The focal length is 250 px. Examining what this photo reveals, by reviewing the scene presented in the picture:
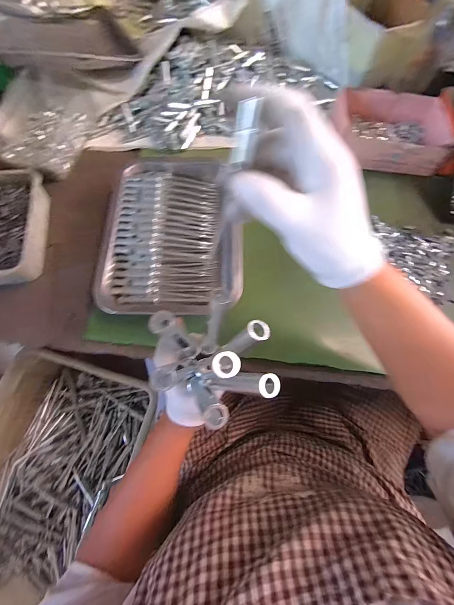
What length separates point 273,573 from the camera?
174 mm

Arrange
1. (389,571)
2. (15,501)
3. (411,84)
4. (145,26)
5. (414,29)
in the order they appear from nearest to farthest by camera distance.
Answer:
(389,571)
(414,29)
(411,84)
(145,26)
(15,501)

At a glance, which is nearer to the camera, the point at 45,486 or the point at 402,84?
the point at 402,84

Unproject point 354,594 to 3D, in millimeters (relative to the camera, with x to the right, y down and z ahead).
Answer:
(77, 175, 152)

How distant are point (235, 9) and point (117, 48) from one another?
0.757ft

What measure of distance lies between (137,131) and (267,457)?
57.3cm

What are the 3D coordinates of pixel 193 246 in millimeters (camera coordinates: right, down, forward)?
(-50, -83, 376)

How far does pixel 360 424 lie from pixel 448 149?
46.4 centimetres

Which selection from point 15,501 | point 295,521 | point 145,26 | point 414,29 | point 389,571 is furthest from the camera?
point 15,501

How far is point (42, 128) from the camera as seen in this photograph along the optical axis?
0.431 meters

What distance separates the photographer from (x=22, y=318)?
31.2 centimetres

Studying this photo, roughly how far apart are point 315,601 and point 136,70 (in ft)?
2.322

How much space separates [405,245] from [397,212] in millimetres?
68

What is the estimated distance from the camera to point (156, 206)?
0.372 meters

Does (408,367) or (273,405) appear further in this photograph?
(273,405)

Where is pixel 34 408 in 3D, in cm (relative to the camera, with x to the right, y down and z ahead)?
(-51.8, 28.6, 68.4)

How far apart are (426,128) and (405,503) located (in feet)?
1.998

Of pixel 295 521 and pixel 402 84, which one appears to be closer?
pixel 295 521

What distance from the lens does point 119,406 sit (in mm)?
726

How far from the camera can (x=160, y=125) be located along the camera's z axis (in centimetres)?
44.7

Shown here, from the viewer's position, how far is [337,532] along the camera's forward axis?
0.192 metres

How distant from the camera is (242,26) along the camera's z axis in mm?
462

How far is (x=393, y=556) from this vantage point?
161mm
